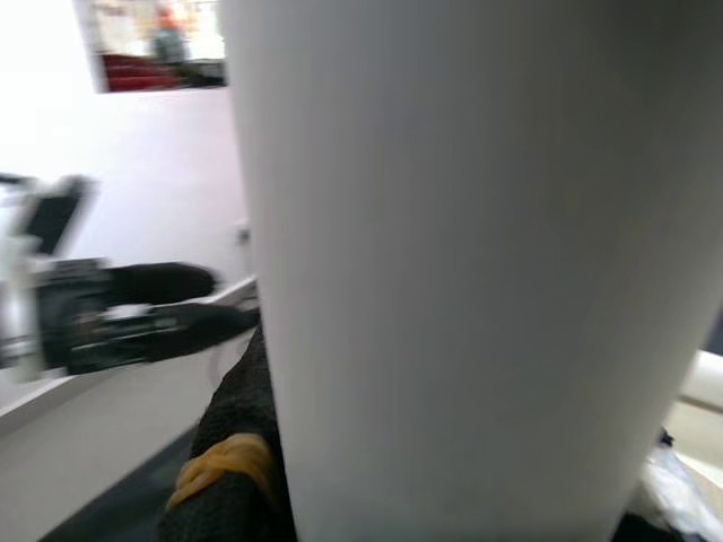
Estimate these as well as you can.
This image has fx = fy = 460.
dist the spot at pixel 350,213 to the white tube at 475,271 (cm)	1.4
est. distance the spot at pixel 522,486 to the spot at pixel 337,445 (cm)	2.5
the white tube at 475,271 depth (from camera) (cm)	4.7
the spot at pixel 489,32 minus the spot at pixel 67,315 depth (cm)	-18.7
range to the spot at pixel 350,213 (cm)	4.9
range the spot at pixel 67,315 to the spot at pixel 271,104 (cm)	22.8
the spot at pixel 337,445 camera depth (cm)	6.1
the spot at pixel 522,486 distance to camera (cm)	5.9
